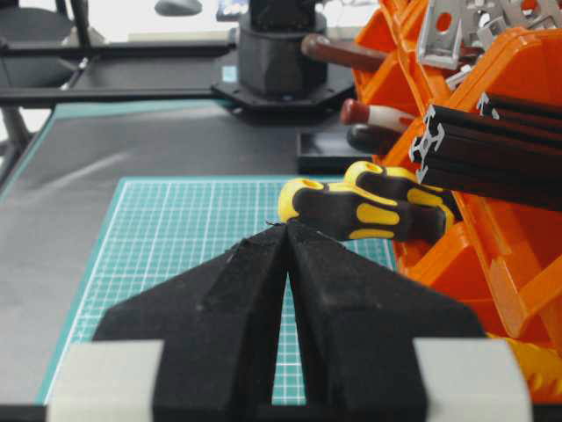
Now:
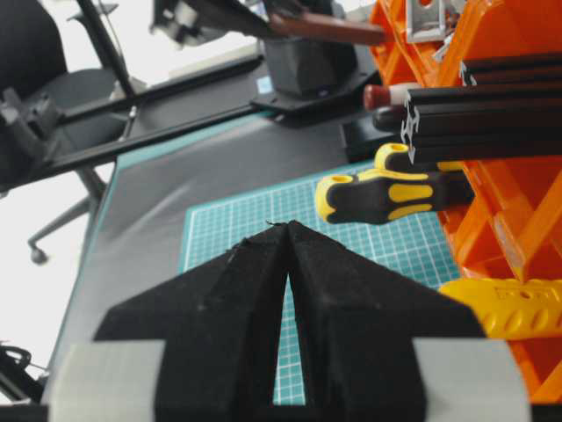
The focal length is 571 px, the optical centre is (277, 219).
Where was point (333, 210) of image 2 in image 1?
[296, 214]
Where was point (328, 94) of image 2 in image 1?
[292, 100]
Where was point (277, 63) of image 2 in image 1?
[248, 55]
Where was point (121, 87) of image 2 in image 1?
[77, 35]
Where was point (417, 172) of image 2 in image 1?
[387, 197]
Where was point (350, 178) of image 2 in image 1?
[321, 186]
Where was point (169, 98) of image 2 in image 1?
[126, 61]
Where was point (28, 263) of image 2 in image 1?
out of view
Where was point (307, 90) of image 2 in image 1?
[272, 91]
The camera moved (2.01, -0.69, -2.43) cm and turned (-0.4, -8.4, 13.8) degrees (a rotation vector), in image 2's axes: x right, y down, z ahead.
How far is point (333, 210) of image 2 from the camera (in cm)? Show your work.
In image 1: (296, 214)
Lens distortion: small
With the camera's turn undone = (296, 214) rotated by (0.4, 8.4, -13.8) degrees = (378, 195)
Shift in x = 378 − 333 = 45 px
Pixels from centre = 378 − 277 = 101 px
Depth = (focal length × move right − pixels from centre × move ahead) ÷ shift = (571 × 2.01 − 101 × (-2.43)) ÷ 45 = (1147.71 − (-245.43)) ÷ 45 = 1393.14 ÷ 45 = 31.0 cm
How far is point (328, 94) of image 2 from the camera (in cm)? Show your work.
In image 1: (292, 100)
Lens distortion: small
With the camera's turn undone = (292, 100) rotated by (0.4, 8.4, -13.8) degrees = (346, 84)
Shift in x = 346 − 328 = 18 px
Pixels from centre = 346 − 277 = 69 px
Depth = (focal length × move right − pixels from centre × move ahead) ÷ shift = (571 × 2.01 − 69 × (-2.43)) ÷ 18 = (1147.71 − (-167.67)) ÷ 18 = 1315.38 ÷ 18 = 73.1 cm
